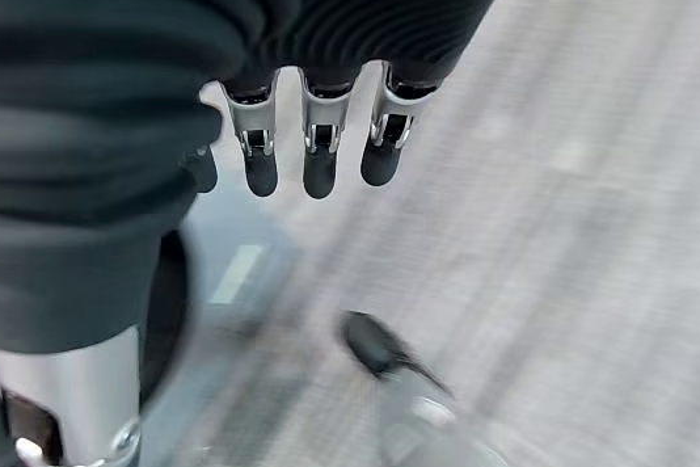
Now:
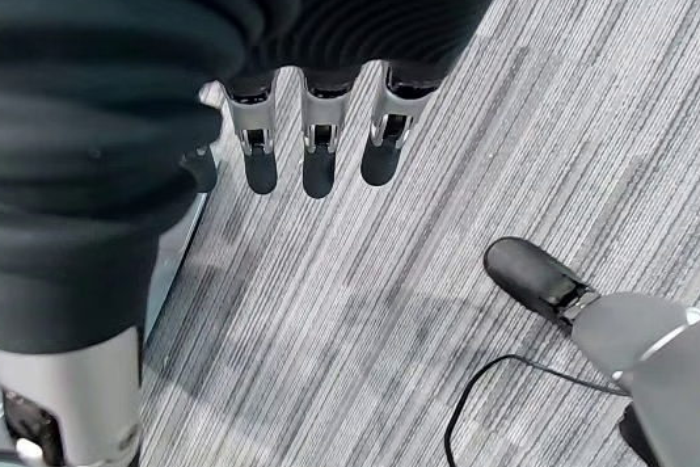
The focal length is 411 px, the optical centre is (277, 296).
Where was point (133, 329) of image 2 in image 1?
on the gripper
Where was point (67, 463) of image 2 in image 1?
on the gripper
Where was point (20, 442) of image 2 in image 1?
on the gripper
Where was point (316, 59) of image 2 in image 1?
on the gripper
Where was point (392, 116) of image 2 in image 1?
on the gripper
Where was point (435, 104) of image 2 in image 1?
[504, 229]
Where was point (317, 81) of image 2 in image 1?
on the gripper
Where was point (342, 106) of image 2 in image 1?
on the gripper
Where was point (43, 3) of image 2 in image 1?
on the gripper
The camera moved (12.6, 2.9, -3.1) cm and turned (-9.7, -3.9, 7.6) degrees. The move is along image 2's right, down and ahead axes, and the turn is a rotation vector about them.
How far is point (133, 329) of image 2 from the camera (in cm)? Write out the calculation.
Same point in image 1: it moves with the camera, so can't triangulate
Estimated depth ≈ 7.2 cm
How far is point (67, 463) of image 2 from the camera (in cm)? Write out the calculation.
Same point in image 1: it moves with the camera, so can't triangulate
Estimated depth ≈ 7.6 cm
